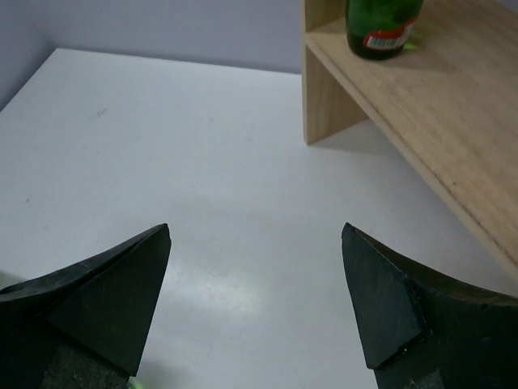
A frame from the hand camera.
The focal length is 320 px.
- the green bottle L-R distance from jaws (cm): 10.9 right
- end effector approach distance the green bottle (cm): 22.3
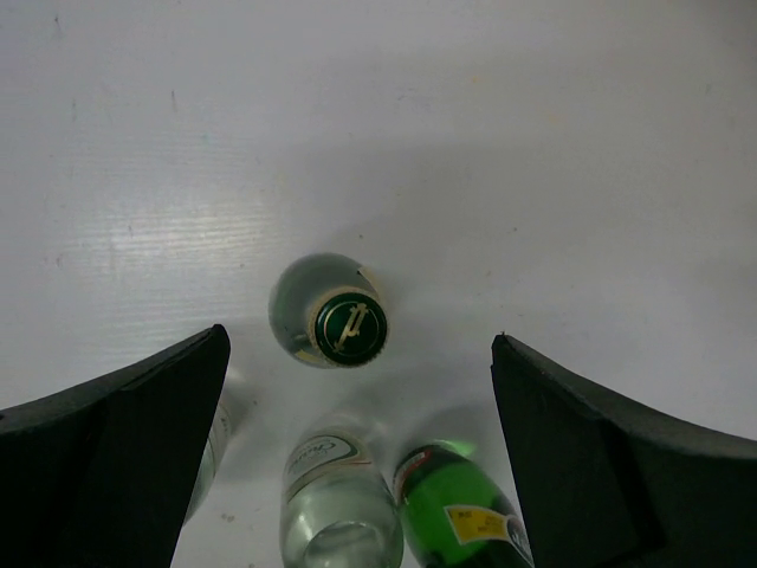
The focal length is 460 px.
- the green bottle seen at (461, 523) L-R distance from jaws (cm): 5.2 right
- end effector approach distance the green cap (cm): 0.6
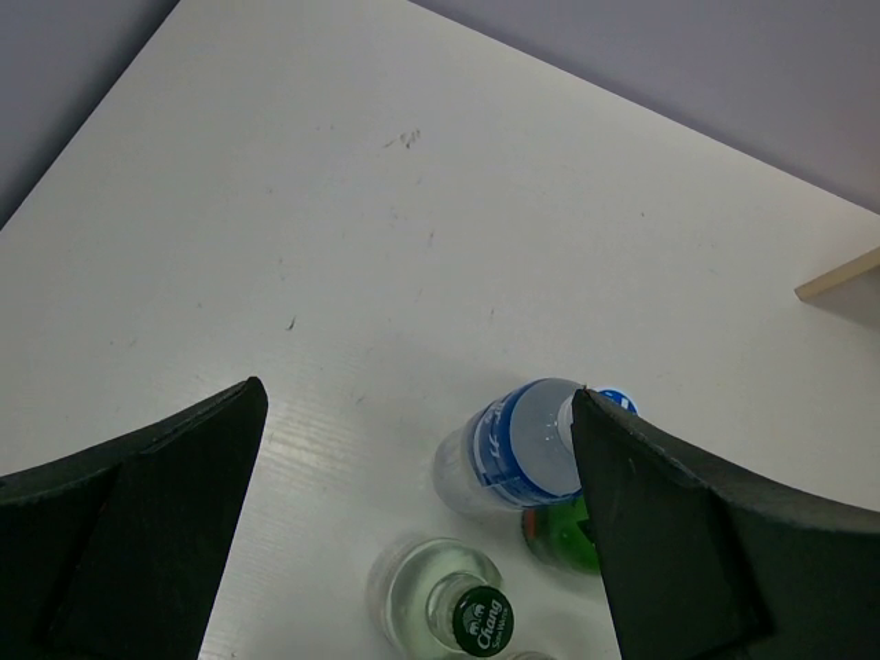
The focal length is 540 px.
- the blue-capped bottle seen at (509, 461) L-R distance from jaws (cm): 4.0 right
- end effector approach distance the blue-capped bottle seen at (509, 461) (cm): 3.8
